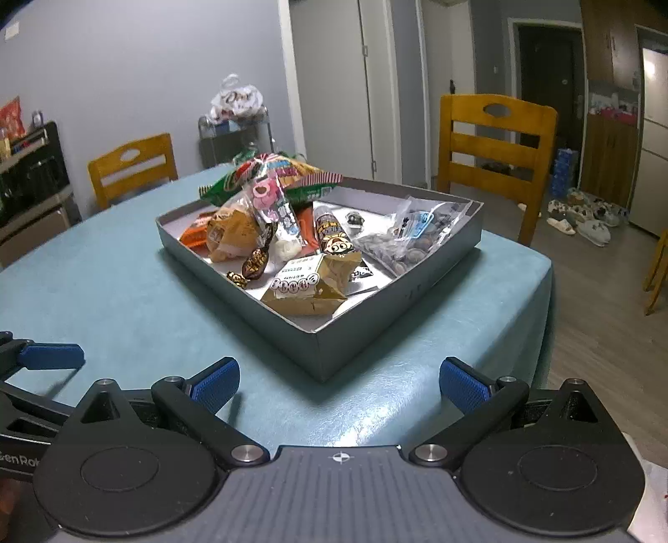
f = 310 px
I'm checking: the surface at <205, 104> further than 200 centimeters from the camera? Nope.
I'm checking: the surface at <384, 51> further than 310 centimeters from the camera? Nope.
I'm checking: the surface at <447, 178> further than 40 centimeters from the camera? Yep.
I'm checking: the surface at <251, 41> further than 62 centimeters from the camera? Yep.
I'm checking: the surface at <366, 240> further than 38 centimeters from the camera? Nope.
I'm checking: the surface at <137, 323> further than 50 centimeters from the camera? Nope.
